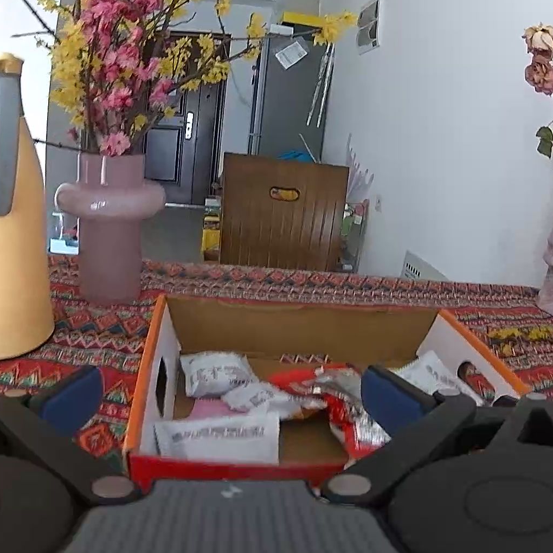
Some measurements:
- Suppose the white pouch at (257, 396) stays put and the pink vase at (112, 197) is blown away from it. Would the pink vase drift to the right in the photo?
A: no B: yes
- A
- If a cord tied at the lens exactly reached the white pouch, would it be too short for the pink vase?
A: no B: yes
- B
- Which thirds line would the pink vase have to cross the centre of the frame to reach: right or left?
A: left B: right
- B
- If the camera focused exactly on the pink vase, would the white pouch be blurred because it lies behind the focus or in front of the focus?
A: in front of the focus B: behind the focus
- A
